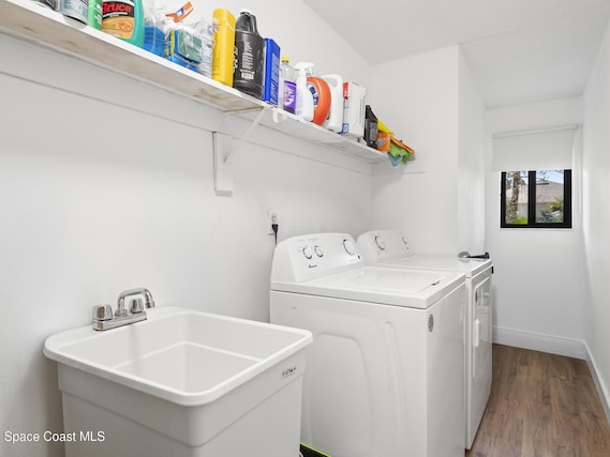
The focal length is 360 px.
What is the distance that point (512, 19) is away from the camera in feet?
7.62

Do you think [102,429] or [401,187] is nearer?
[102,429]

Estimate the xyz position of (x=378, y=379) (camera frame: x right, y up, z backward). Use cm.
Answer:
(28, -58, -140)

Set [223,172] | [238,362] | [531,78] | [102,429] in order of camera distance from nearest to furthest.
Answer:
[102,429] → [238,362] → [223,172] → [531,78]

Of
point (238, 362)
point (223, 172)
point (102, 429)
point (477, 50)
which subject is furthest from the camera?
point (477, 50)

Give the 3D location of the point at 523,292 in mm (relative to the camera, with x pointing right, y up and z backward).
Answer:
(2377, -700, -3963)

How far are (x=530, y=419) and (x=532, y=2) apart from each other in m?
2.66

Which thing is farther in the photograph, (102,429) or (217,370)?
(217,370)

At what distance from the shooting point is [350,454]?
1470 mm

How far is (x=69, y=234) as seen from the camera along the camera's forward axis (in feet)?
3.47

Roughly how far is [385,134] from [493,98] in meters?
2.18

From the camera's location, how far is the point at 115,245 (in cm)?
118

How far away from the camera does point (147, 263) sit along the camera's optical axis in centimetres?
128

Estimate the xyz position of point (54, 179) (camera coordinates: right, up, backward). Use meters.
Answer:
(-0.71, 0.14, -1.03)

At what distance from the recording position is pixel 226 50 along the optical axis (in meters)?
1.20

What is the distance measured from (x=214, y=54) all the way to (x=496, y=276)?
13.1 ft

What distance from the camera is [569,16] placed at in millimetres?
2284

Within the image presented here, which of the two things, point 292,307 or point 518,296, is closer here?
point 292,307

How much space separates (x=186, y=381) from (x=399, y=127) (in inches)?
95.6

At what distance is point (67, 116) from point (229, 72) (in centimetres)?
51

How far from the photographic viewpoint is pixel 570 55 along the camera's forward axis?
111 inches

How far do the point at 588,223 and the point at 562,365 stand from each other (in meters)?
1.36

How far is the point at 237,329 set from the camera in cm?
116
